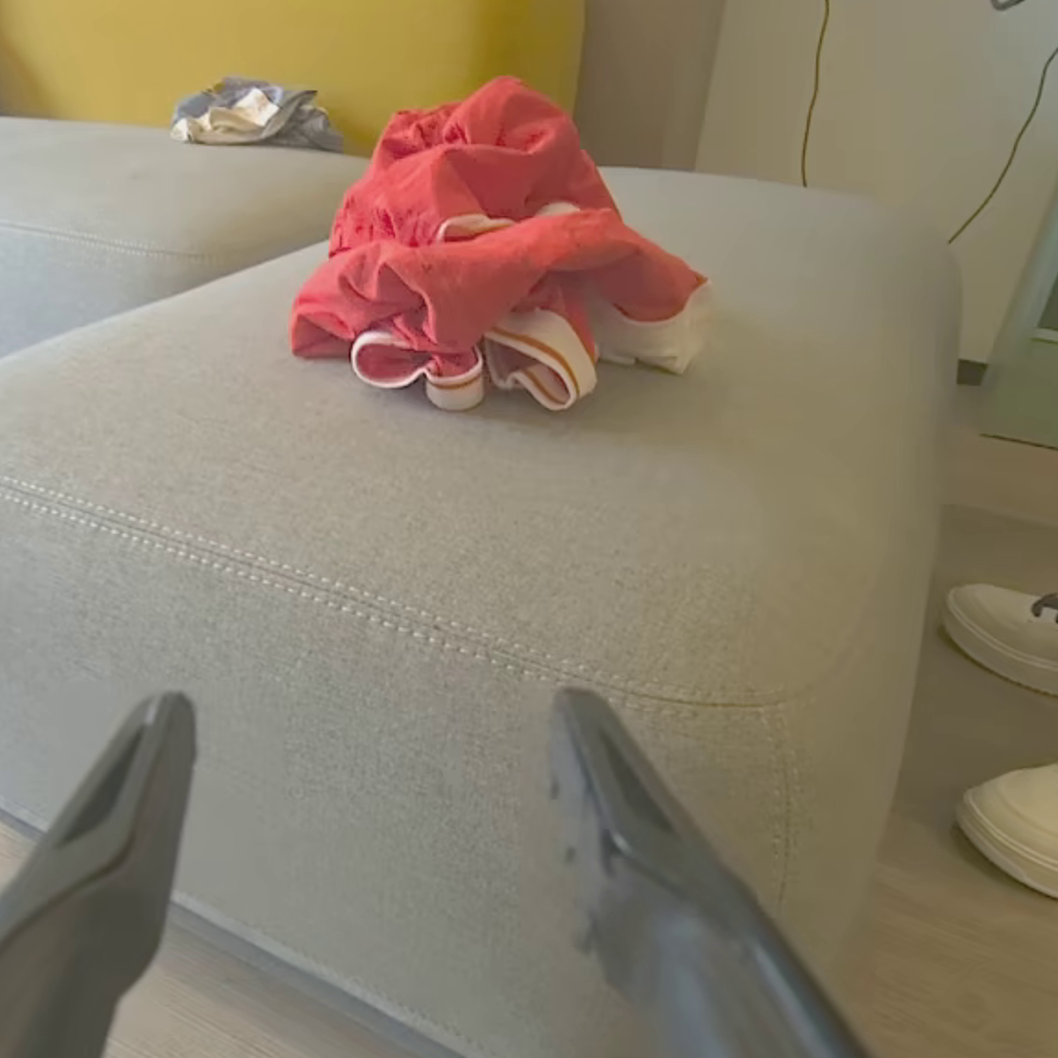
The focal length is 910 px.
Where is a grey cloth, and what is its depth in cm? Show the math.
Location: (242, 113)
Edges: (177, 108), (328, 115)
Span in the image = √((328 - 177)² + (115 - 108)²) = 151 px
True span ≈ 18.9 cm
Distance from the camera = focal length · true span / span in the image = 910 · 18.9 / 151 = 113.9 cm
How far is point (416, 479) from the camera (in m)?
0.405
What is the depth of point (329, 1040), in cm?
56.0
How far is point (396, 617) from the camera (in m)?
0.362
